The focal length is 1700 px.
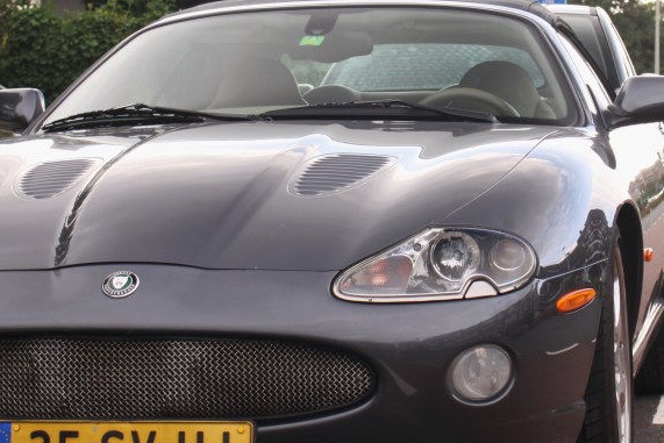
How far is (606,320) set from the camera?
4240mm

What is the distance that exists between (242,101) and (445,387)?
1722 mm

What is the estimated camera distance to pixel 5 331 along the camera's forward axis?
151 inches

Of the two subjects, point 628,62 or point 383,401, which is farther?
point 628,62

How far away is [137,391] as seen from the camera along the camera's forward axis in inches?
149

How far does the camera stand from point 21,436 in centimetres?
385

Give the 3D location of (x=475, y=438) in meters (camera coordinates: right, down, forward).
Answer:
(0.32, 0.49, 3.85)

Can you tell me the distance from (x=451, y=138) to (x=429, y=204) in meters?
0.65

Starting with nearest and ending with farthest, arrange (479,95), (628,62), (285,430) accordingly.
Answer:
1. (285,430)
2. (479,95)
3. (628,62)

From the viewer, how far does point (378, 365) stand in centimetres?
375

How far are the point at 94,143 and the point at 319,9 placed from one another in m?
1.20

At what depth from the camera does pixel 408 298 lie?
381 cm

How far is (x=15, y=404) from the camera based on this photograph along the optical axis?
386 centimetres

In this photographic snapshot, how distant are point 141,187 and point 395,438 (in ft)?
3.05

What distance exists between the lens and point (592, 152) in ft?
15.5

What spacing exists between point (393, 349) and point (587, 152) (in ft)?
3.88

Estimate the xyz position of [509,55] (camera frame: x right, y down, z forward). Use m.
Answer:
(0.57, -0.53, 5.41)

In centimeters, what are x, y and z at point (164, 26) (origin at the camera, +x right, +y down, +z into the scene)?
(-58, -67, 585)

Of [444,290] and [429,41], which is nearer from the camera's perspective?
[444,290]

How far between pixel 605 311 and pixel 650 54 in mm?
71361

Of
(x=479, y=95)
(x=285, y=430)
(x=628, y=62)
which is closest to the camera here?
(x=285, y=430)

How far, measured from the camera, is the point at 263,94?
527 centimetres
